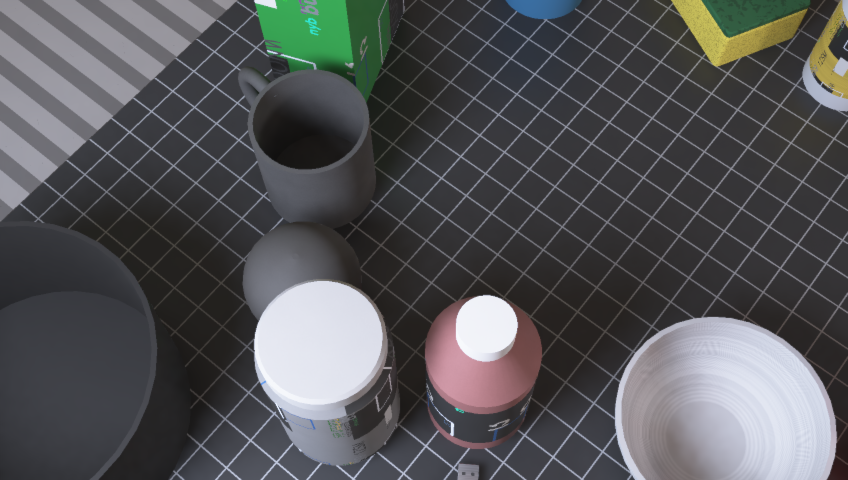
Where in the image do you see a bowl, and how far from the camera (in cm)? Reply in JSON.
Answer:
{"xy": [723, 407], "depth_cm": 62.5}

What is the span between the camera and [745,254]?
67.0 centimetres

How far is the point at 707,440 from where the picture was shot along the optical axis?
2.024 feet

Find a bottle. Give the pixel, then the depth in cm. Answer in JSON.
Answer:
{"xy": [481, 370], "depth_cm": 52.4}

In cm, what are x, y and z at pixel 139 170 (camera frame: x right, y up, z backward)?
(-19.0, 4.7, -70.1)

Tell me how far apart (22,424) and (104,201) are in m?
0.154

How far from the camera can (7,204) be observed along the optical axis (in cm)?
140.3

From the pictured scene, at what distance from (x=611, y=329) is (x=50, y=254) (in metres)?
0.340

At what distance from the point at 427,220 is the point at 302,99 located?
0.112 meters

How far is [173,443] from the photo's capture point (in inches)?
23.63

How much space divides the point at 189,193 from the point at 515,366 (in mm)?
276

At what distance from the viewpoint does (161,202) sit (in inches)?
27.19

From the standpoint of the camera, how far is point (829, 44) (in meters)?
0.677

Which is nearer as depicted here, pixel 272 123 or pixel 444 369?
pixel 444 369

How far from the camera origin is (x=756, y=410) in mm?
621

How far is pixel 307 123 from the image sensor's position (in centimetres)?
69.1

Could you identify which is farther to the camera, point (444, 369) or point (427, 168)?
point (427, 168)

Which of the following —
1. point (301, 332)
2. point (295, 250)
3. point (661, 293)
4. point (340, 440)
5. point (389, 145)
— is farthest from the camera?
point (389, 145)

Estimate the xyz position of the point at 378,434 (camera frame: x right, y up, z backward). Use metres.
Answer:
(-0.025, -0.108, -0.584)
